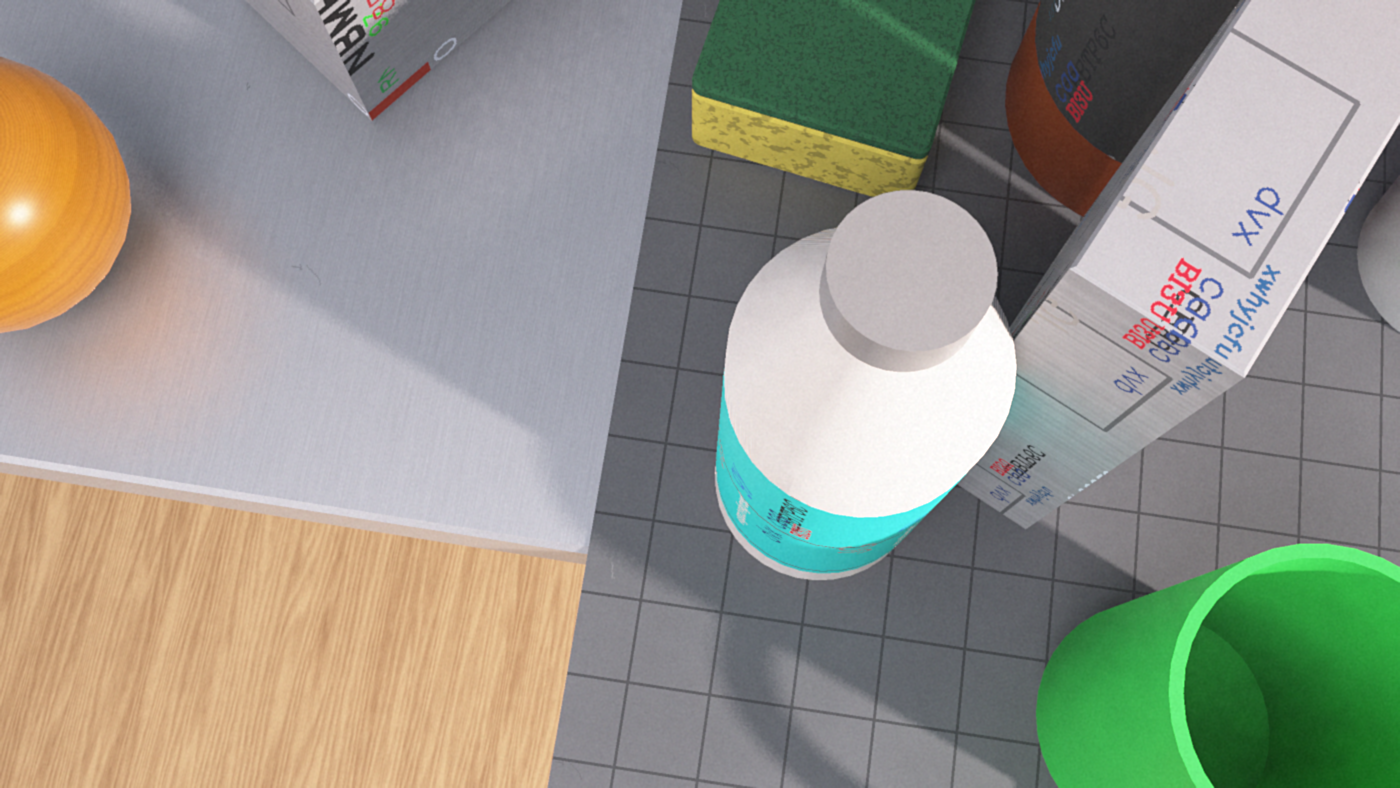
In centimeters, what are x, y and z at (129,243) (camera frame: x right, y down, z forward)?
(-18.1, -4.8, 42.6)

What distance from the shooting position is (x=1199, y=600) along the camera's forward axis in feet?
0.940

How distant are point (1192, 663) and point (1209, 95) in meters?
0.194

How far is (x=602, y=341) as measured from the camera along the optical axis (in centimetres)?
41.9

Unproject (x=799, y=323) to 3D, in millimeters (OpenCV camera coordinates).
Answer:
(19, -14, 261)

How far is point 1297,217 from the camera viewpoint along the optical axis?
0.826 ft

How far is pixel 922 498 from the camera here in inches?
11.27

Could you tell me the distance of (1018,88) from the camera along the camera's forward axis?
16.66 inches

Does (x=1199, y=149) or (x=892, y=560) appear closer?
(x=1199, y=149)

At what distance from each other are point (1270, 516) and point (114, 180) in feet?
1.166

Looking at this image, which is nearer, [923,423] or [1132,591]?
[923,423]

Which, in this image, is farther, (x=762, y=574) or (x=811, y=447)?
(x=762, y=574)

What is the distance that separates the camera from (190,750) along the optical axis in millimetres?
1111

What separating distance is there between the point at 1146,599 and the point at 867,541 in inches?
2.92

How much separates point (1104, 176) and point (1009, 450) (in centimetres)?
10.2

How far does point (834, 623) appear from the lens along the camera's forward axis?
0.395 meters

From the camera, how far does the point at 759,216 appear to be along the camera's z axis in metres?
0.429
